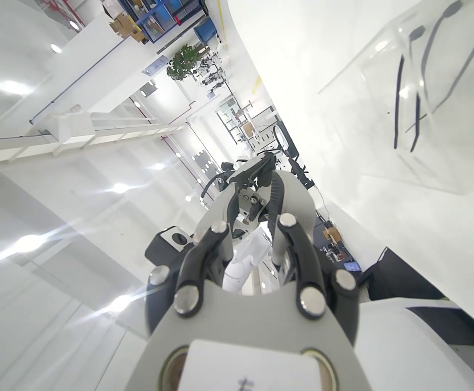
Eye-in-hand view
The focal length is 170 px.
the green plant at 180,67 major axis length (metres): 1.07
the green plant at 180,67 z distance from camera (metres): 4.75
